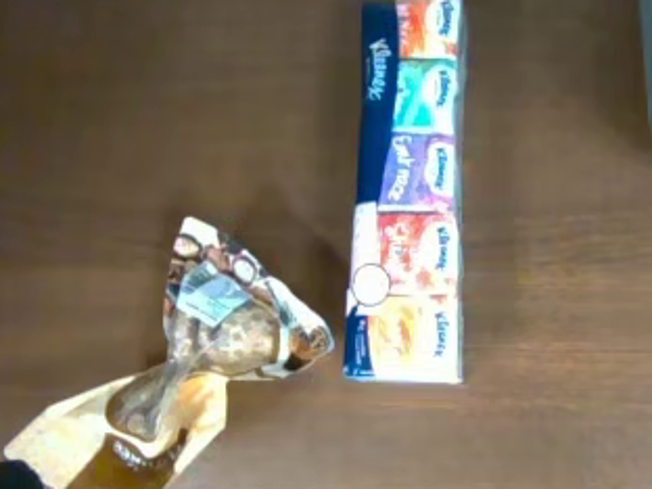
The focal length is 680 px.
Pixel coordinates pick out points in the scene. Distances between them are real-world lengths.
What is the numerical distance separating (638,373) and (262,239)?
294mm

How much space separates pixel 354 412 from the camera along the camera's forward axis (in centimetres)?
48.6

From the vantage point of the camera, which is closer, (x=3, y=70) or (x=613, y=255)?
(x=613, y=255)

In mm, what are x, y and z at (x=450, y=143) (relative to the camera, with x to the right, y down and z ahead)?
(84, -68, 452)

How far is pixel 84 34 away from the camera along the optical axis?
633mm

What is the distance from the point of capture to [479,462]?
452mm

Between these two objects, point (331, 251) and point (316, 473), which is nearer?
point (316, 473)

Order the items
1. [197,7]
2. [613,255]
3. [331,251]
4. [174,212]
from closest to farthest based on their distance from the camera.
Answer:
[613,255], [331,251], [174,212], [197,7]

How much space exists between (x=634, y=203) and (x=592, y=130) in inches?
2.51

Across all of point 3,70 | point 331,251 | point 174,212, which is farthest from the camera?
point 3,70

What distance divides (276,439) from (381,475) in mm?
81

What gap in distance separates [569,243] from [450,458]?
0.173m

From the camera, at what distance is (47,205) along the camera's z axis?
60.3cm

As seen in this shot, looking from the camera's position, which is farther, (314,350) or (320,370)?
(320,370)

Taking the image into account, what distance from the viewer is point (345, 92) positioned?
54.5cm

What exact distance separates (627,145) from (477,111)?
11.5 cm

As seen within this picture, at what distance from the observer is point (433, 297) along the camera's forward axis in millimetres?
429

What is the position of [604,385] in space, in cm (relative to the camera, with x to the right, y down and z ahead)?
(19.0, 9.7, 43.7)

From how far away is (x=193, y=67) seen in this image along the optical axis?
0.593m

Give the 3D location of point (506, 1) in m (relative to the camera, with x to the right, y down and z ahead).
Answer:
(0.142, -0.192, 0.522)

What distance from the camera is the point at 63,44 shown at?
63.7cm

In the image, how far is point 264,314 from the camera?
0.477m

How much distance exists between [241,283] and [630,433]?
0.285 meters
